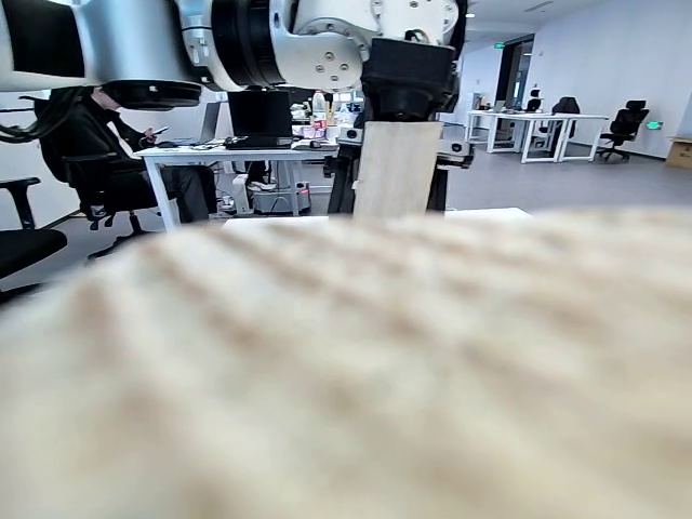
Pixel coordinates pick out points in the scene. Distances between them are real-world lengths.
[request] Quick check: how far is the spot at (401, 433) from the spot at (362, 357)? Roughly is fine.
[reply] The distance is about 3 cm.
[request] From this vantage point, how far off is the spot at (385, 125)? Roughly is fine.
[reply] The depth is 14 cm.
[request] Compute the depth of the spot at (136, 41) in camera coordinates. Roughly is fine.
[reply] Roughly 19 cm from the viewpoint.
